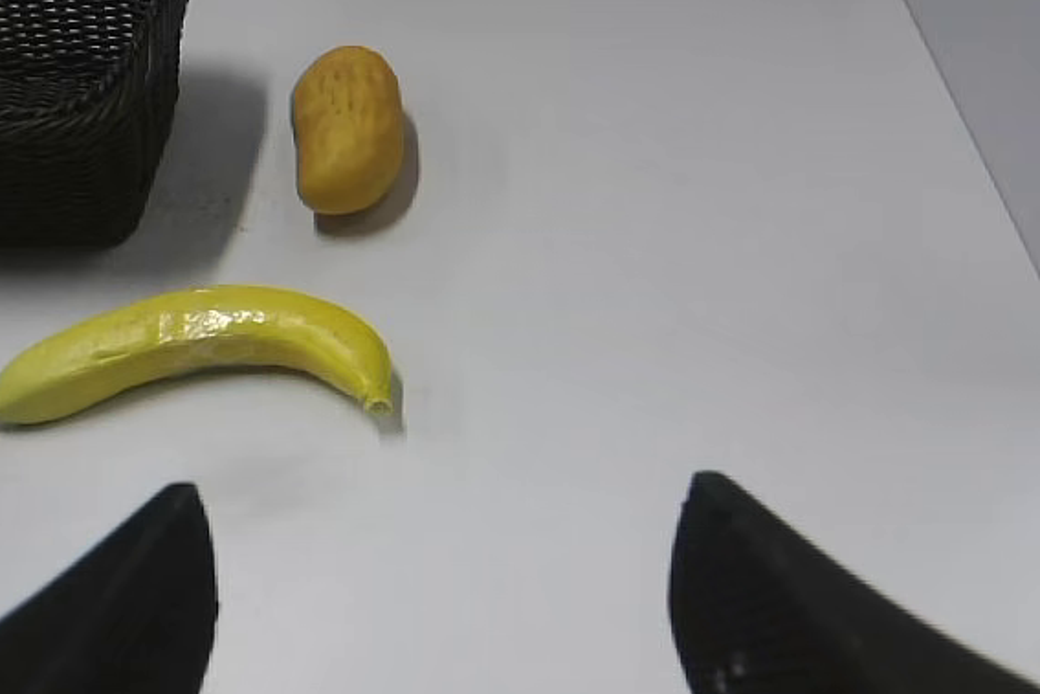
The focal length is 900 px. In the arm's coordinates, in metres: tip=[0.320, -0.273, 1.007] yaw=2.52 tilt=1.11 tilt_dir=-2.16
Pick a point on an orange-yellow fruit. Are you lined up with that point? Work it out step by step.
Orange-yellow fruit: at (349, 129)
Where the gripper would land if lowered straight down: below the picture
Gap right in the picture ~ -0.058 m
Gap up in the picture ~ 0.342 m
Picture right, in the arm's axes = (cos(yaw), sin(yaw)) = (cos(2.52), sin(2.52)) = (-0.813, 0.582)
Picture up, in the arm's axes = (-sin(yaw), cos(yaw)) = (-0.582, -0.813)
Move = gap right * picture right + gap up * picture up = -0.058 * (-0.813, 0.582) + 0.342 * (-0.582, -0.813) = (-0.152, -0.312) m
New position = tip + move = (0.320, -0.273) + (-0.152, -0.312) = (0.168, -0.585) m
Distance to move = sqrt((-0.152)**2 + (-0.312)**2) = 0.347 m
Lined up (within 0.02 m)? 0.347 >= 0.02, so no
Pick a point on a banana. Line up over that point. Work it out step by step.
Banana: at (188, 347)
Where the gripper would land if lowered straight down: below the picture
Gap right in the picture ~ -0.129 m
Gap up in the picture ~ 0.213 m
Picture right, in the arm's axes = (cos(yaw), sin(yaw)) = (cos(2.52), sin(2.52)) = (-0.813, 0.582)
Picture up, in the arm's axes = (-sin(yaw), cos(yaw)) = (-0.582, -0.813)
Move = gap right * picture right + gap up * picture up = -0.129 * (-0.813, 0.582) + 0.213 * (-0.582, -0.813) = (-0.019, -0.248) m
New position = tip + move = (0.320, -0.273) + (-0.019, -0.248) = (0.301, -0.521) m
Distance to move = sqrt((-0.019)**2 + (-0.248)**2) = 0.249 m
Already lined up (within 0.02 m)? 0.249 >= 0.02, so no
